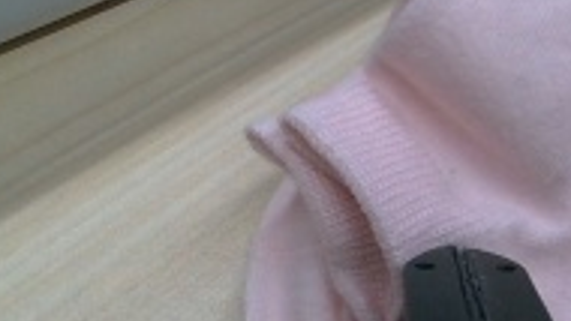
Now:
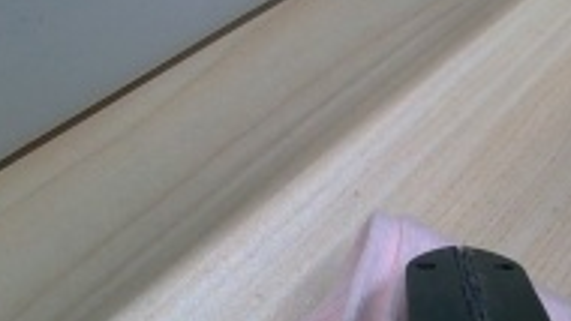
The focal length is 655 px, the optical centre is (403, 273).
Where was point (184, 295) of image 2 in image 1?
[131, 171]
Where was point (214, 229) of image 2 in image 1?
[166, 121]
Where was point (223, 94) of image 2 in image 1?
[187, 18]
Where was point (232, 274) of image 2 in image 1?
[179, 156]
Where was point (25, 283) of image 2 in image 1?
out of view
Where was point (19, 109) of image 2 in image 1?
out of view
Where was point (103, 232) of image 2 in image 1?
[62, 118]
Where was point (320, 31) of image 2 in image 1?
out of view
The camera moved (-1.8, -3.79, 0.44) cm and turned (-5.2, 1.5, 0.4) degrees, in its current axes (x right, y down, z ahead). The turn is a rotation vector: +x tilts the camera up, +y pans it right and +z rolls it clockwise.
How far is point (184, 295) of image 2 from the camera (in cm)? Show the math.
Same point in image 1: (131, 171)
Lens distortion: small
Without the rotation = (131, 171) rotated by (5.2, -1.5, -0.4) degrees = (104, 110)
Shift in y = 110 - 295 = -185 px
Pixels from centre = 110 - 273 = -163 px
Depth = (focal length * move down - pixels from centre * move ahead) / shift = (655 * (-3.79) - (-163) * 0.44) / (-185) = (-2482.45 - (-71.72)) / (-185) = -2410.73 / (-185) = 13.0 cm
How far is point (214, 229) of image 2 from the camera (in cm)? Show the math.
Same point in image 1: (166, 121)
Lens distortion: small
Without the rotation = (166, 121) rotated by (5.2, -1.5, -0.4) degrees = (139, 57)
Shift in y = 57 - 229 = -172 px
Pixels from centre = 57 - 273 = -216 px
Depth = (focal length * move down - pixels from centre * move ahead) / shift = (655 * (-3.79) - (-216) * 0.44) / (-172) = (-2482.45 - (-95.04)) / (-172) = -2387.41 / (-172) = 13.9 cm
